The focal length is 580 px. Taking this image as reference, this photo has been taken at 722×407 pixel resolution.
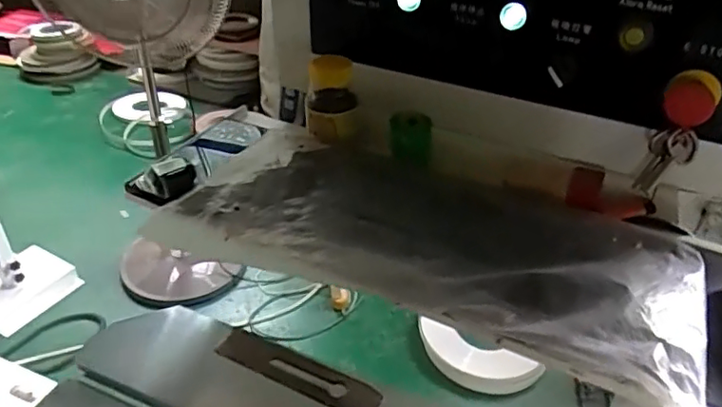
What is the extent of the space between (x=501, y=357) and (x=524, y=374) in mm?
85

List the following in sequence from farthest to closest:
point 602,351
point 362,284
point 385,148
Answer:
point 385,148 > point 362,284 > point 602,351

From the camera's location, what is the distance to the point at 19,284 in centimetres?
193.7

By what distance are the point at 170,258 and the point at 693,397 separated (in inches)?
75.97

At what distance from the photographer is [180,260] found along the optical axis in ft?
6.783

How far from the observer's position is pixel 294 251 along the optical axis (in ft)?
1.636

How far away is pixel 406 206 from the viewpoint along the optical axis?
56.4 centimetres

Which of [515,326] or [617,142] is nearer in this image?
[515,326]

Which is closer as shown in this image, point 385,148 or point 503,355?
point 385,148

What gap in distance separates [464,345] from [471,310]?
1.400 meters

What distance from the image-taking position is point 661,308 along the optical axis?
1.418ft

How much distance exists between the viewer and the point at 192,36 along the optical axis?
1.755m

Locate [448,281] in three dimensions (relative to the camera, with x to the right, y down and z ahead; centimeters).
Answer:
(7.0, 6.2, 46.5)

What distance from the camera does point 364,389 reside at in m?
0.567

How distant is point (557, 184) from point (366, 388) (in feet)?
0.899

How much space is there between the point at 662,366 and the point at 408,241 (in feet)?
0.721

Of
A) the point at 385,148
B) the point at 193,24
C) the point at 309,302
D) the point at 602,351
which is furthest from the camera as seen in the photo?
the point at 309,302

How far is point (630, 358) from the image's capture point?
39.2 centimetres

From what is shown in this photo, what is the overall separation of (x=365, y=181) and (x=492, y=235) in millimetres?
141

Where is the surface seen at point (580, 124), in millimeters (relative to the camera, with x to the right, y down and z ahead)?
(215, -78, 569)

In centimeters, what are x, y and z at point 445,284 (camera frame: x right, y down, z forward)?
(6.7, 6.4, 46.1)

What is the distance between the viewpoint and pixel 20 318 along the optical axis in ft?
6.411

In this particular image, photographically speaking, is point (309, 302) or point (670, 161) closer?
point (670, 161)
